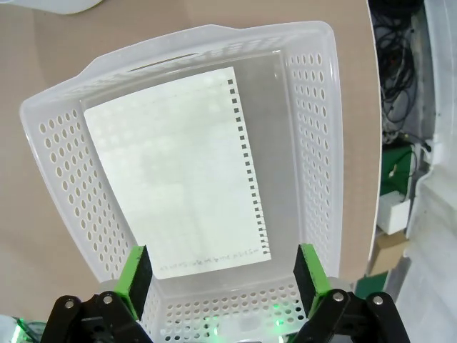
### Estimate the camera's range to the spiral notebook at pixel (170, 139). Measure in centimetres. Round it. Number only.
22

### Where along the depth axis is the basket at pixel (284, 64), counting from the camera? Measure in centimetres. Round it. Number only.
20

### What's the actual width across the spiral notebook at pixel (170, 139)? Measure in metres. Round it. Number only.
0.14

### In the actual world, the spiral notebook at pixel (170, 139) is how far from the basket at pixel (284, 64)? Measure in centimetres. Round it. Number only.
12

